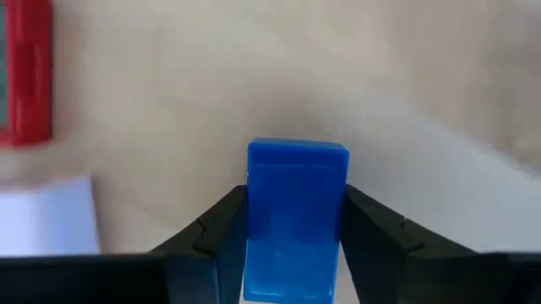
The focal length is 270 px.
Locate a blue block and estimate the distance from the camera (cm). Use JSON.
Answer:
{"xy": [297, 214], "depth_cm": 9.5}

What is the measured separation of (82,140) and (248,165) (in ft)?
0.25

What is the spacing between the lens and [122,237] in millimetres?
123

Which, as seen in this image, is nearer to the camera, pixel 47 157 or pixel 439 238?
pixel 439 238

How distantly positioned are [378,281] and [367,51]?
0.08 metres

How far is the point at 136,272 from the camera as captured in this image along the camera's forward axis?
3.4 centimetres

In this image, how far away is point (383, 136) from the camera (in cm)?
10.6

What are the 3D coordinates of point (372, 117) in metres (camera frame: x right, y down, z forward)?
(0.039, -0.013, 0.105)

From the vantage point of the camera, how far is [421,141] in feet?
0.34

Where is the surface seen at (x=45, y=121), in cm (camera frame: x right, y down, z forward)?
(-9.4, -1.2, 11.3)

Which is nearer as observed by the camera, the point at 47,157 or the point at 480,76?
the point at 480,76

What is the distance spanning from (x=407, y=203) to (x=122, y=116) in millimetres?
122

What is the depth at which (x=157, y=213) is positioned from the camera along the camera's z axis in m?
0.12

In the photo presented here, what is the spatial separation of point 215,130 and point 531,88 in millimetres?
118

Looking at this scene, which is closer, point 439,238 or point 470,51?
point 439,238

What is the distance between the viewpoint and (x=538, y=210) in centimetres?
10.6

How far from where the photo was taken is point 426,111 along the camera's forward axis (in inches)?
4.05

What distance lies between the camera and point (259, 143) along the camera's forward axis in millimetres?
94
